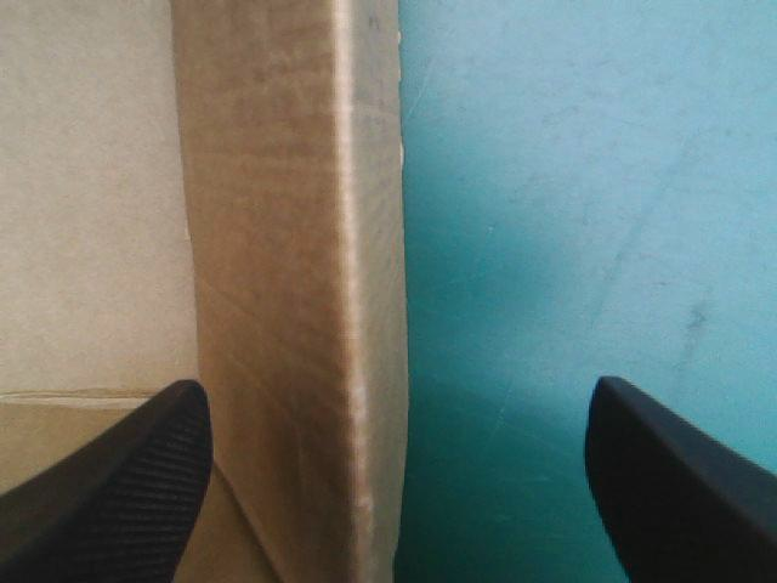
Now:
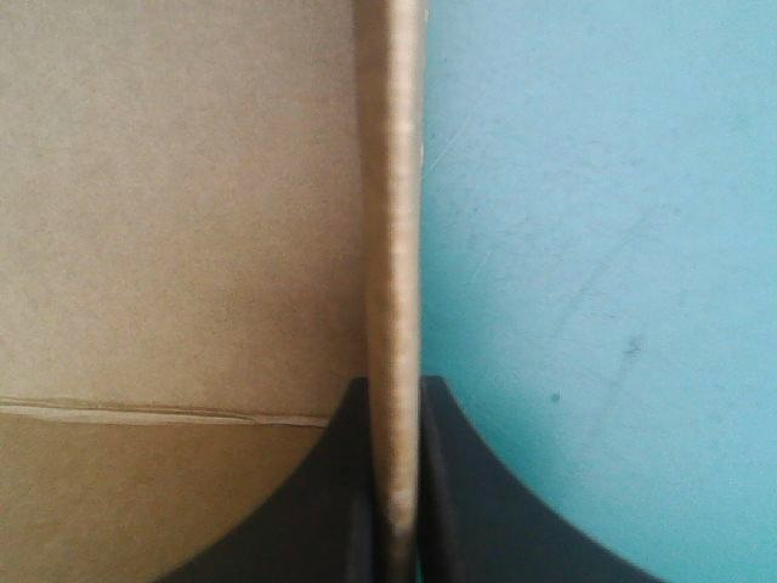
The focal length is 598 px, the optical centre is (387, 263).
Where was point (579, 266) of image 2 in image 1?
[610, 227]
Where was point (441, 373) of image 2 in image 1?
[457, 388]
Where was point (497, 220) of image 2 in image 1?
[493, 188]
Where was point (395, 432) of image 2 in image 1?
moved
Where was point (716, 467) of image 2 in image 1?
out of view
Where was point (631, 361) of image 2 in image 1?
[698, 335]
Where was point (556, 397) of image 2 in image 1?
hidden
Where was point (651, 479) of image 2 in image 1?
hidden
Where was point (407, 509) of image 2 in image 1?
moved
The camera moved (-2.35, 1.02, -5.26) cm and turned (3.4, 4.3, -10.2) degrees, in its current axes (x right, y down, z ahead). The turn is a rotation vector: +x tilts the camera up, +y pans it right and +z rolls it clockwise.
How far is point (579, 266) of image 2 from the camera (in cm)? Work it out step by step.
In image 1: (610, 227)
Lens distortion: small
Without the rotation = (610, 227) rotated by (-3.4, -4.3, 10.2) degrees = (560, 298)
Parallax in y = 298 − 266 = 32 px
Pixels from centre = 298 − 263 = 35 px
Depth = (focal length × move down − pixels from centre × move ahead) ÷ parallax = (598 × 1.02 − 35 × (-5.26)) ÷ 32 = (609.96 − (-184.1)) ÷ 32 = 794.06 ÷ 32 = 24.8 cm
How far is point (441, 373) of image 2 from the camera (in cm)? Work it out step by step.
In image 1: (457, 388)
Lens distortion: small
Without the rotation = (457, 388) rotated by (-3.4, -4.3, 10.2) degrees = (386, 431)
Parallax in y = 431 − 373 = 58 px
Pixels from centre = 431 − 263 = 168 px
Depth = (focal length × move down − pixels from centre × move ahead) ÷ parallax = (598 × 1.02 − 168 × (-5.26)) ÷ 58 = (609.96 − (-883.68)) ÷ 58 = 1493.64 ÷ 58 = 25.8 cm
